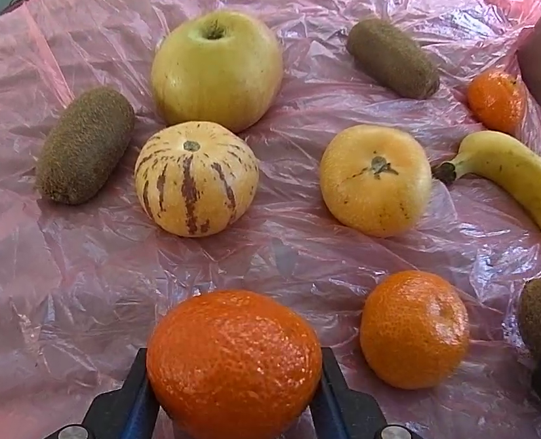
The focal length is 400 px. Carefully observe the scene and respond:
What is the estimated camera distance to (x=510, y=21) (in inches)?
14.00

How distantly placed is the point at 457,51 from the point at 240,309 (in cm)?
28.6

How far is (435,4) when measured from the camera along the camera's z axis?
0.317 meters

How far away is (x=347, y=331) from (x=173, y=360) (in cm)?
8.2

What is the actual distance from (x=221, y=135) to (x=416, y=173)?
0.085 m

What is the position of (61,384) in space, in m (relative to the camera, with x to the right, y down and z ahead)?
(-0.073, 0.057, 0.119)

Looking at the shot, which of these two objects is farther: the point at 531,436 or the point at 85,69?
the point at 85,69

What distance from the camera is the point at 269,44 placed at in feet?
0.648

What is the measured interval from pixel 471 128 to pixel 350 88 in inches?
3.27

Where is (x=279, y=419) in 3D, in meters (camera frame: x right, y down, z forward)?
(0.003, 0.047, 0.087)

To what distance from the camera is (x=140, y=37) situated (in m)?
0.238

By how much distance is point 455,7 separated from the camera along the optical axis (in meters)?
0.321

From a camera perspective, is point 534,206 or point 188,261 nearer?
point 188,261

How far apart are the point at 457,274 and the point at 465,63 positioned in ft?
0.621

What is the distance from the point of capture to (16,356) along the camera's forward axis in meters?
0.122

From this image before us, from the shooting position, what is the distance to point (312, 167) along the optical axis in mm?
199

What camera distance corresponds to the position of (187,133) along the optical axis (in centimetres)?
16.8

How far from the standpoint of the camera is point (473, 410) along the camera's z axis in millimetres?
134

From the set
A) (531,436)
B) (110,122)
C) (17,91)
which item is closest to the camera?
(531,436)

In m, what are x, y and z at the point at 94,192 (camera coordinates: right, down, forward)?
(-0.081, -0.013, 0.175)

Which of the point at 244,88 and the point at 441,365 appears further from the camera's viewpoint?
the point at 244,88

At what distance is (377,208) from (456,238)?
52mm

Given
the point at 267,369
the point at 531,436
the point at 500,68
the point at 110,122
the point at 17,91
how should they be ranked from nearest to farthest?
the point at 267,369, the point at 531,436, the point at 110,122, the point at 17,91, the point at 500,68
